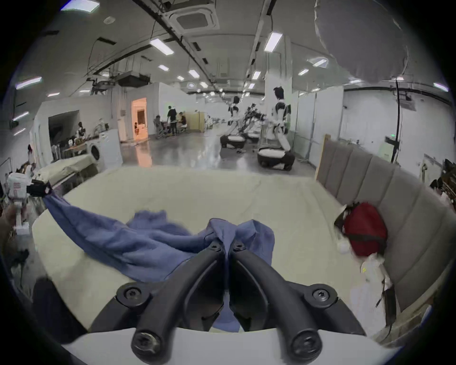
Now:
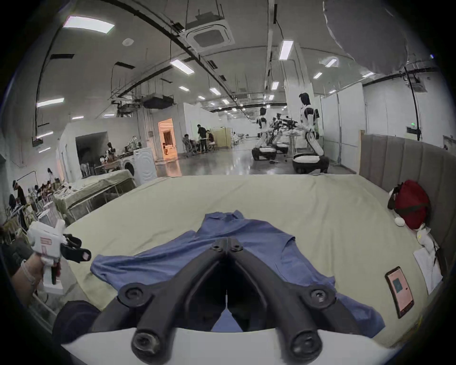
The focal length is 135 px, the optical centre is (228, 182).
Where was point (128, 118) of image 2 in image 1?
[102, 96]
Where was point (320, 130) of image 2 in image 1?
[292, 125]
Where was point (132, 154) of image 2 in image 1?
[98, 137]
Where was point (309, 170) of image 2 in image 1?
[272, 164]
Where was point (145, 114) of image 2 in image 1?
[120, 92]
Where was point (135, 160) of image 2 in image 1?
[101, 144]
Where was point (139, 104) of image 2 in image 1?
[114, 82]
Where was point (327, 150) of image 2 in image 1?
[297, 145]
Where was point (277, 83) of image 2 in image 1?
[259, 73]
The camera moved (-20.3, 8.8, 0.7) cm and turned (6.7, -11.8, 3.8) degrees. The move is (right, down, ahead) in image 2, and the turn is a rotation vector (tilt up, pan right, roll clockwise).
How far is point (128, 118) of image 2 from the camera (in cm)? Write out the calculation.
Match in image 1: (102, 96)
Lens distortion: too large to triangulate
Estimated depth ≈ 557.8 cm
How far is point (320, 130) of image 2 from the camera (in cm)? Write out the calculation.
Match in image 1: (292, 125)
Lens distortion: too large to triangulate
Estimated depth ≈ 324.1 cm
